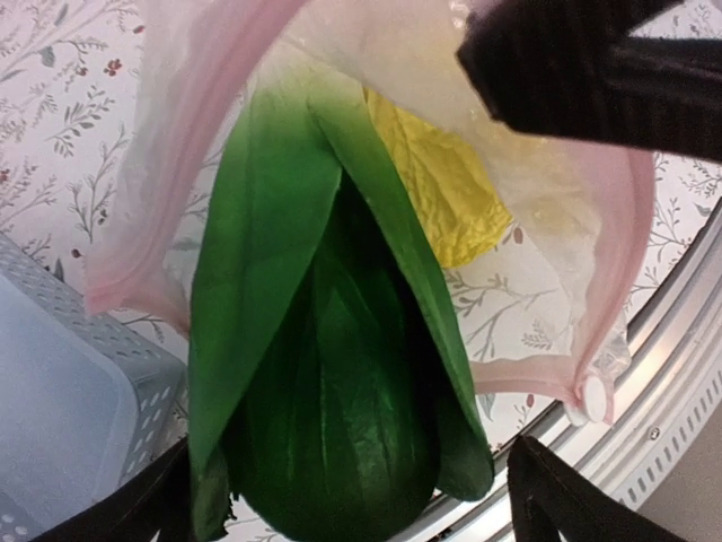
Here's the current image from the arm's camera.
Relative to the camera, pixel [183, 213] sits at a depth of 21.9 cm.
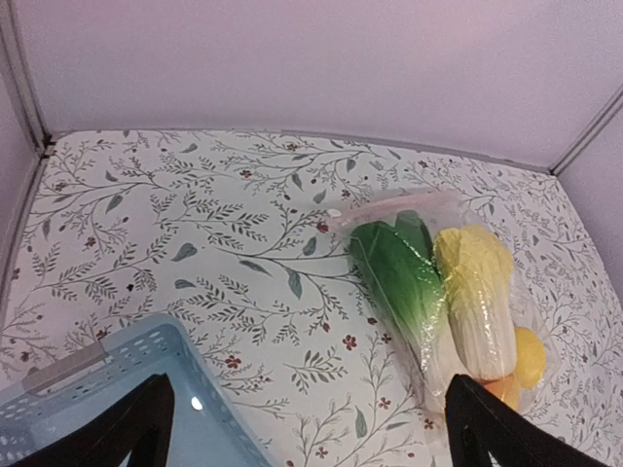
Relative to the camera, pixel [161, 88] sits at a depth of 41.4 cm.
